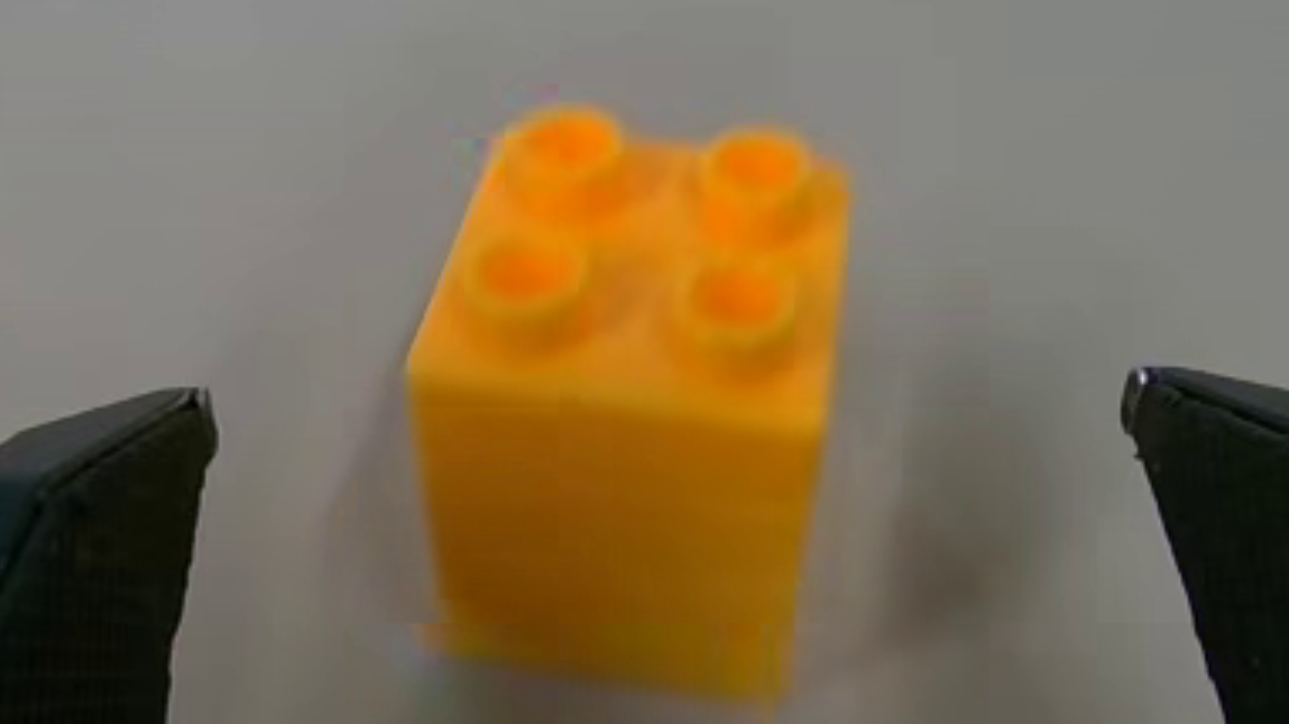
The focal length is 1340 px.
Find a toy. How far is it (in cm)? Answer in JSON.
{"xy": [620, 355], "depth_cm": 10.4}
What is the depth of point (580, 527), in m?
0.112
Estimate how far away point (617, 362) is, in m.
0.104
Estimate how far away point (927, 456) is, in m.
0.141
